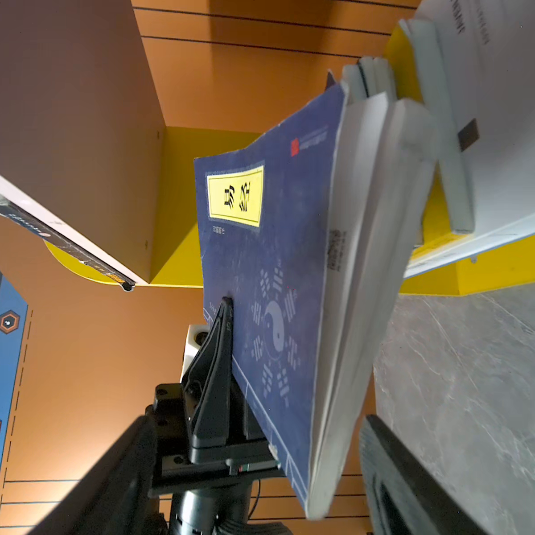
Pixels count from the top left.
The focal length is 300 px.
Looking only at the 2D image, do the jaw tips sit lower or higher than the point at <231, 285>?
lower
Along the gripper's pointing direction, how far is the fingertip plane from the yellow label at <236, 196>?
approx. 122 mm
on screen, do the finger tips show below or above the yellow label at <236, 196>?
below
